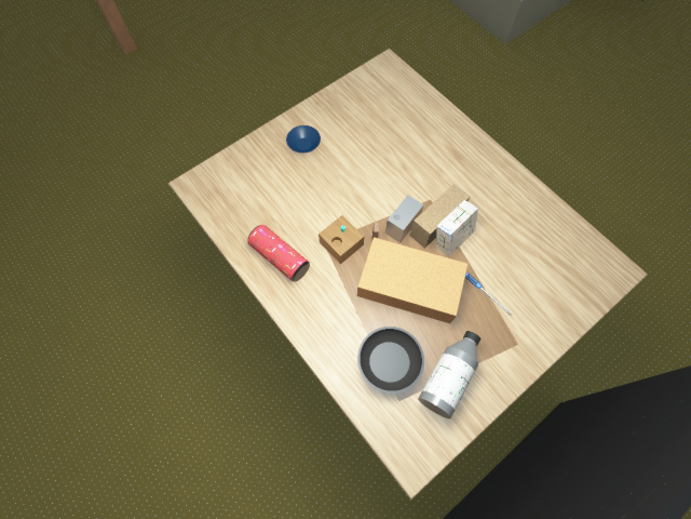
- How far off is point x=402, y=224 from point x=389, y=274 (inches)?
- 4.4 in
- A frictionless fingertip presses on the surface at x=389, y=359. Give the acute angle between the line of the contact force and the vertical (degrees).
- 0 degrees
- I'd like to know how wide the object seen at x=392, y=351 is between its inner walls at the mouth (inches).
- 4.6 in
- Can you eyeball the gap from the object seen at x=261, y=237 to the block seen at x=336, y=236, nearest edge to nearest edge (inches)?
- 2.0 in
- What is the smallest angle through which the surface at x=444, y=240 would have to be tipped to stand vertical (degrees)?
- 0 degrees
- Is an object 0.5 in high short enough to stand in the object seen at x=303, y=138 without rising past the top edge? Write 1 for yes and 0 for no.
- 1
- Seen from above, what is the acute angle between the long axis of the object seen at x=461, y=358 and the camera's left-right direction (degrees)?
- 58 degrees
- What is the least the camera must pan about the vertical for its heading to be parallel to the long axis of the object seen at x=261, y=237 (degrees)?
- 49 degrees
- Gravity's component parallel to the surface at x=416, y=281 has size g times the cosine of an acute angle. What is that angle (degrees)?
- 90 degrees
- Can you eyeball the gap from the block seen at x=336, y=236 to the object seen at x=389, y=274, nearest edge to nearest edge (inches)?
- 0.8 in
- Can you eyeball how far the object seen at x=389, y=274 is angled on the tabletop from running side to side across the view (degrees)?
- 17 degrees
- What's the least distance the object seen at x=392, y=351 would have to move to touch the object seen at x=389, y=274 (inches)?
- 1.8 in
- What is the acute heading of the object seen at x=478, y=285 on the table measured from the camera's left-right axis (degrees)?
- 47 degrees
